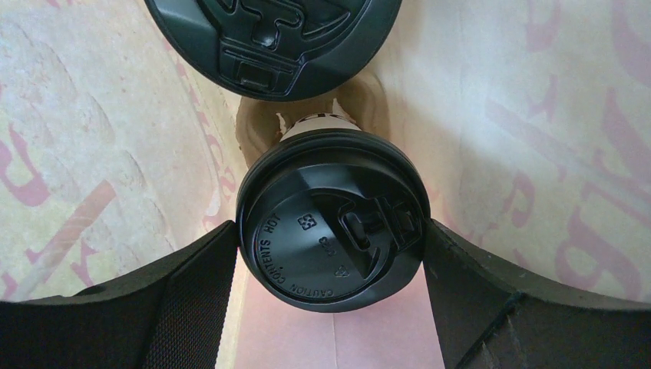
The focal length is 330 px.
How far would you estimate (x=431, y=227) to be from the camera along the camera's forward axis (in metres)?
0.135

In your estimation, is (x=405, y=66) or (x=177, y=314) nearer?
(x=177, y=314)

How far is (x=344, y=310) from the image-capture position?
5.90 inches

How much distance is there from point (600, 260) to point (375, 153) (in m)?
0.175

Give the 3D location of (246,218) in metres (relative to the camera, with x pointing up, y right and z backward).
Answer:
(-0.013, -0.033, -0.129)

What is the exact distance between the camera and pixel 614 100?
0.515ft

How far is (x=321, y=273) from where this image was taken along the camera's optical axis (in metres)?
0.139

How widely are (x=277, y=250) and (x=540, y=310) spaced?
92mm

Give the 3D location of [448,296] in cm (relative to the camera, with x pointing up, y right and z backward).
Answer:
(-3.8, 4.0, -11.3)

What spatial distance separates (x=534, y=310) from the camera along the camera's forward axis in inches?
2.60

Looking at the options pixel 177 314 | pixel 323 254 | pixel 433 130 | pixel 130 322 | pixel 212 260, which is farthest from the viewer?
pixel 433 130

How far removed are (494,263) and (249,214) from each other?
0.084 metres

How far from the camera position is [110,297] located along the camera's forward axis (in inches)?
2.55

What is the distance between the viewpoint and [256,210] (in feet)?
0.405

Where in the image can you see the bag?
[537, 115]

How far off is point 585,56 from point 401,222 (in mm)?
123

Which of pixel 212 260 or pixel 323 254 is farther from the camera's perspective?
pixel 323 254

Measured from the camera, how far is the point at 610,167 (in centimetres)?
17.3
